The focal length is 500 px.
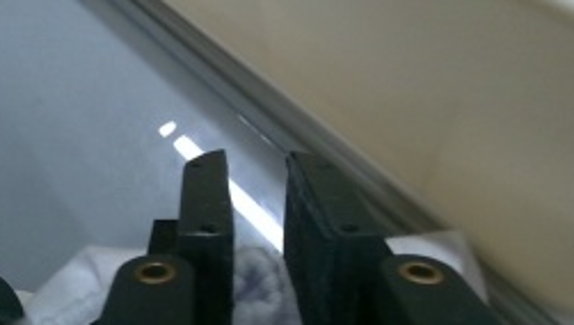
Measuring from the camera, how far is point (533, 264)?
117 millimetres

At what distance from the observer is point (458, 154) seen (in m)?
0.109

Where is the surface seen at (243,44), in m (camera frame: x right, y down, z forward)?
(-0.013, -0.035, 0.149)

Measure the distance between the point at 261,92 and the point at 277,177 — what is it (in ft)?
0.094

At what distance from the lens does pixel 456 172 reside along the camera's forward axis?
0.114 metres

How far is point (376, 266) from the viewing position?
7.7 centimetres

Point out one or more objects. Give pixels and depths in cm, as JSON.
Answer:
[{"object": "sock", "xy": [257, 294], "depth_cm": 9.8}]

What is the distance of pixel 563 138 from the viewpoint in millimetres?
86

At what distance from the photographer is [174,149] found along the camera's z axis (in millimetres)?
148

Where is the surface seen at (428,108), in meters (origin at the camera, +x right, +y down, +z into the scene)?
(0.028, -0.011, 0.106)

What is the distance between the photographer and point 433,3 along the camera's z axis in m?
0.085

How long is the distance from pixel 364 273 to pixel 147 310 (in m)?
0.035

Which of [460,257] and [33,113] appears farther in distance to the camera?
[33,113]

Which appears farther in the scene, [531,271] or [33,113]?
[33,113]

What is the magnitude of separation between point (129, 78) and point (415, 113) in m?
0.098

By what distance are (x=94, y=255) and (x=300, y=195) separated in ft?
0.151

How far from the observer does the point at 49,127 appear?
0.154 meters

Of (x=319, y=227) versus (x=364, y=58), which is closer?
(x=319, y=227)
